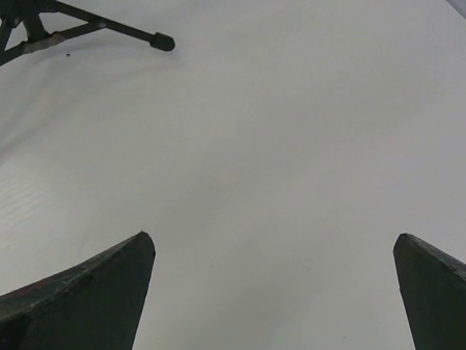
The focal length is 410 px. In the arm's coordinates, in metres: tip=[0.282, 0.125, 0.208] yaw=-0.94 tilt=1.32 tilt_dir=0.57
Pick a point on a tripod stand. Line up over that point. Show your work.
Tripod stand: pixel (20, 0)
Spot straight below the gripper: (218, 318)
Gap right in the picture ≈ -0.171 m
Gap up in the picture ≈ 0.209 m
Picture right, in the arm's axes = (cos(yaw), sin(yaw)) = (cos(-0.94), sin(-0.94)) = (0.590, -0.808)
Picture up, in the arm's axes = (-sin(yaw), cos(yaw)) = (0.808, 0.590)
Move = gap right × picture right + gap up × picture up = -0.171 × (0.590, -0.808) + 0.209 × (0.808, 0.590) = (0.068, 0.261) m
Target = tip + move = (0.282, 0.125) + (0.068, 0.261) = (0.350, 0.386) m
Distance to move = √(0.068² + 0.261²) = 0.270 m
Lined up before the move (within 0.02 m)? 0.270 ≥ 0.02, so no
